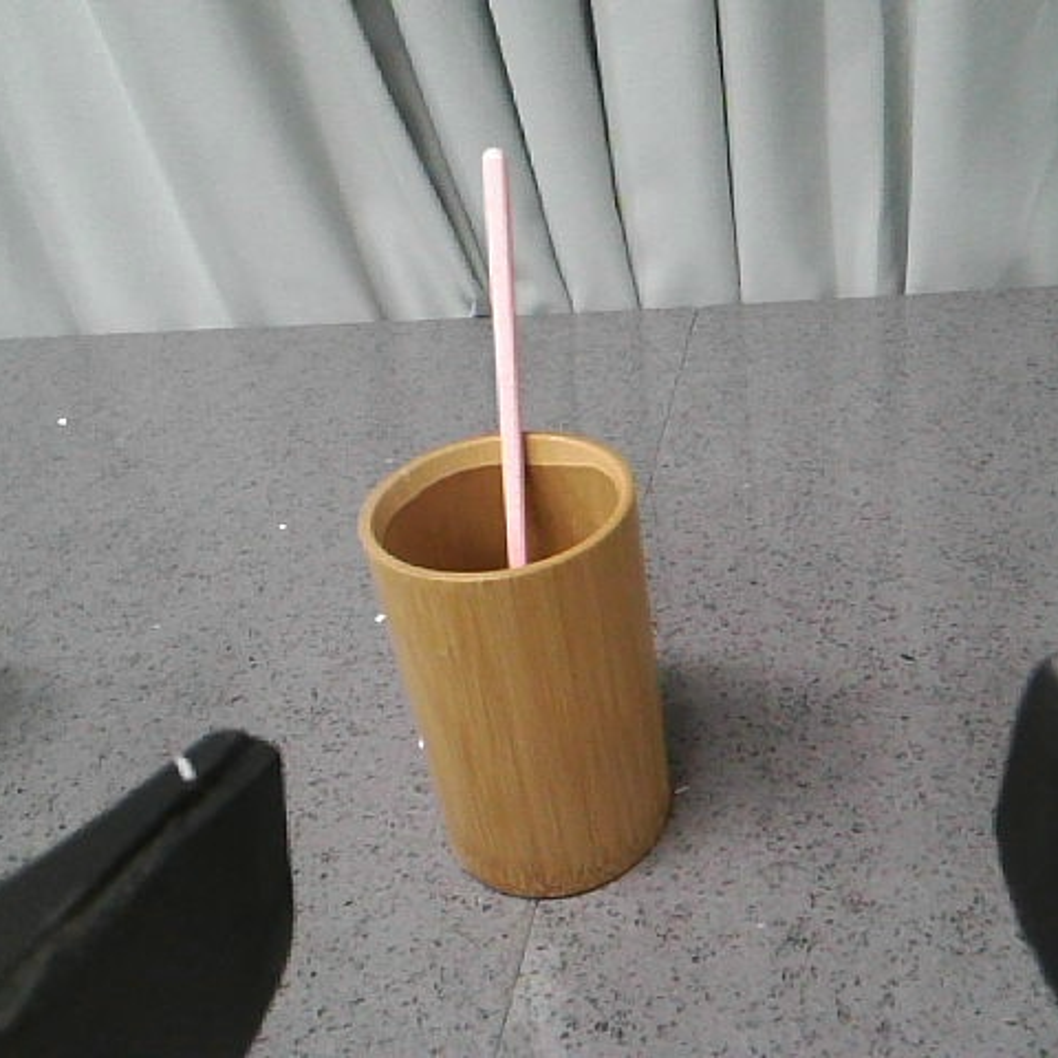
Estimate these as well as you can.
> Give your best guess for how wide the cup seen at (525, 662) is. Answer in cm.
Best guess: 7.6 cm.
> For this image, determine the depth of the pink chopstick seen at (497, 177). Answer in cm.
That's 33.8 cm.
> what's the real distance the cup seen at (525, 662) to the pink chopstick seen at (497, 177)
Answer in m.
0.150 m
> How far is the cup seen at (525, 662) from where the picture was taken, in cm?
About 30.3 cm from the camera.
